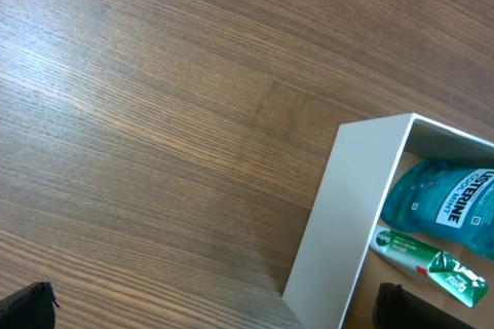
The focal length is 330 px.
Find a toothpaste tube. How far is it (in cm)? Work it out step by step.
Pixel: (411, 253)
Edge pixels: (422, 275), (437, 249)
Apparent size = sqrt((437 - 422)**2 + (275 - 249)**2) = 30 px
True size ~ 2.3 cm
Distance from the camera = focal length * true size / apparent size = 330 * 2.3 / 30 = 25.3 cm
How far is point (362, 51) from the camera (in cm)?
33.0
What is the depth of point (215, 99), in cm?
31.4
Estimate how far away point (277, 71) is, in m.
0.32
